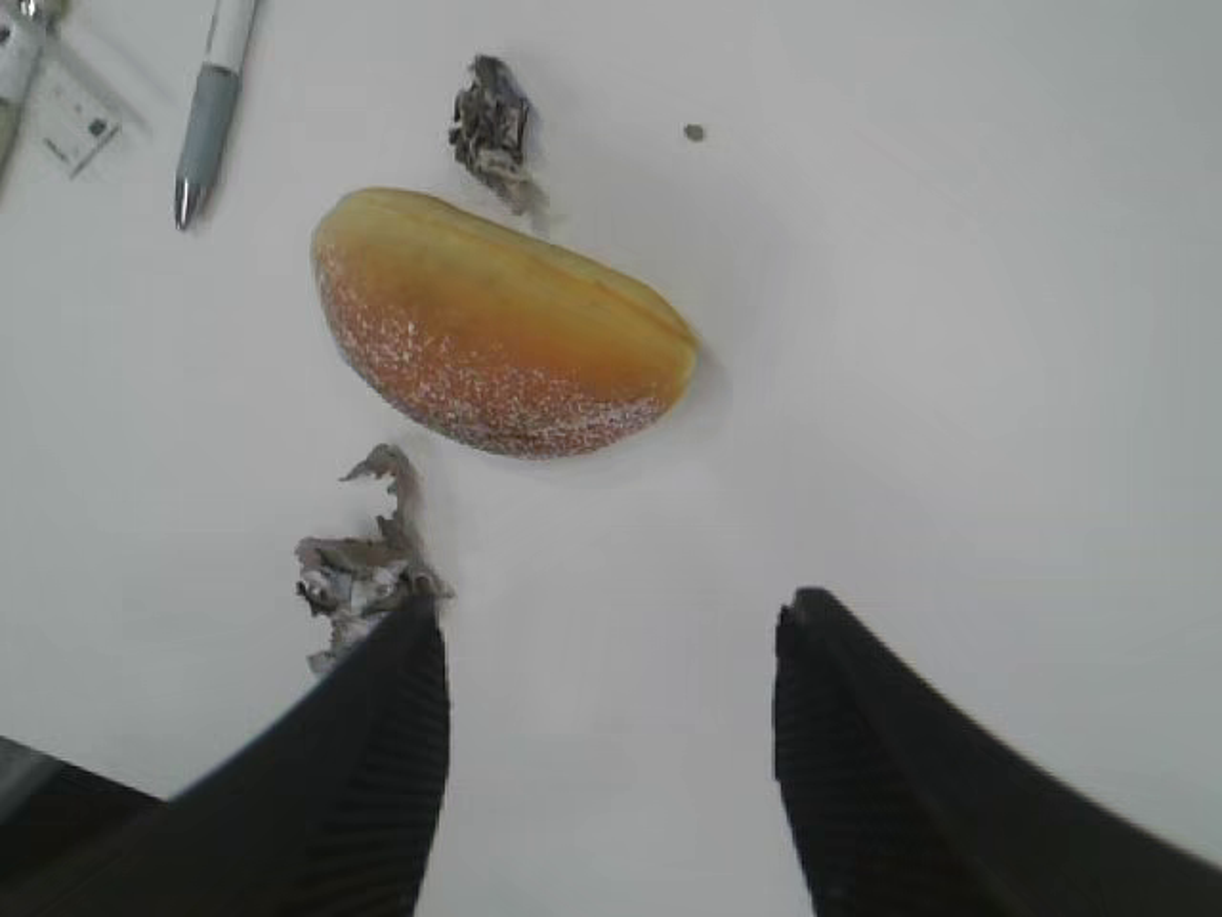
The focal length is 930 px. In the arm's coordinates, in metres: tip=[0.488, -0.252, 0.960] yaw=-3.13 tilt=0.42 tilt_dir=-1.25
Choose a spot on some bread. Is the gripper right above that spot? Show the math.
Bread: at (506, 342)
Where the gripper would land: (670, 491)
Error right in the picture: about -0.039 m
Error up in the picture: about 0.043 m
Picture right, in the arm's axes = (cos(yaw), sin(yaw)) = (cos(-3.13), sin(-3.13)) = (-1.000, -0.012)
Picture up, in the arm's axes = (-sin(yaw), cos(yaw)) = (0.012, -1.000)
Move = error right * picture right + error up * picture up = -0.039 * (-1.000, -0.012) + 0.043 * (0.012, -1.000) = (0.040, -0.043) m
New position = tip + move = (0.488, -0.252) + (0.040, -0.043) = (0.528, -0.295) m
Distance to move = sqrt(0.040^2 + (-0.043)^2) = 0.059 m
Lined up (within 0.02 m)? 0.059 >= 0.02, so no
